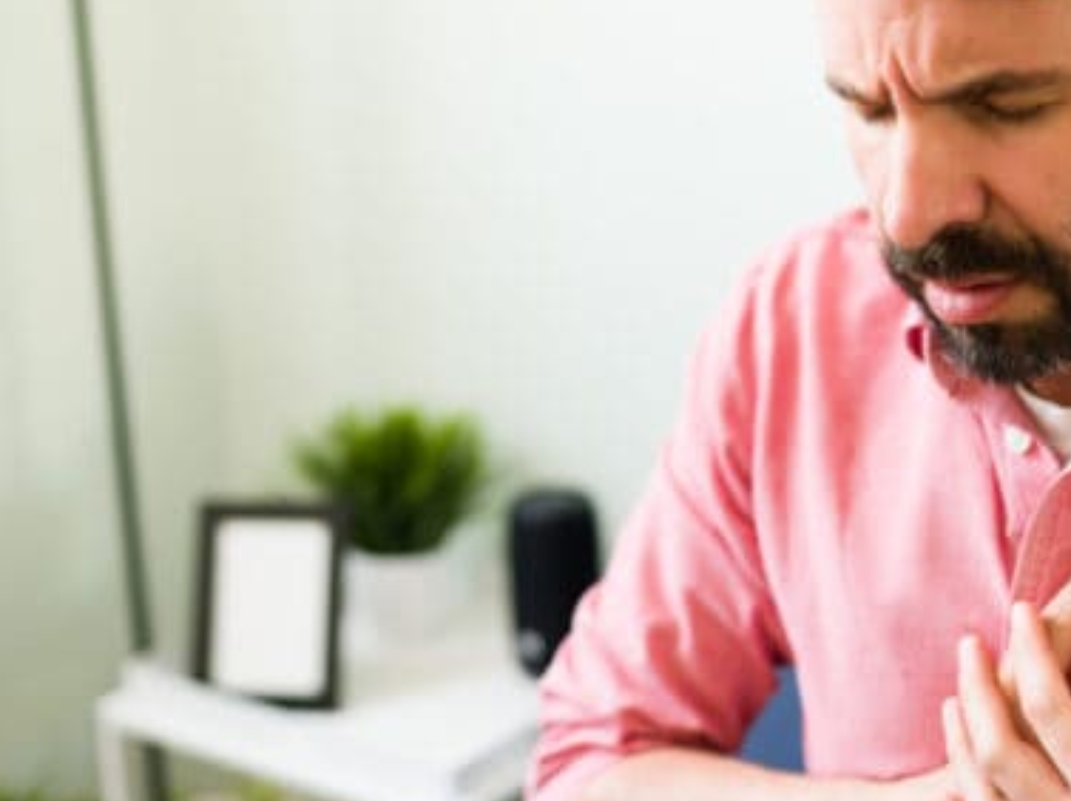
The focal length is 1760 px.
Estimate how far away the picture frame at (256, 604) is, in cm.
196.2
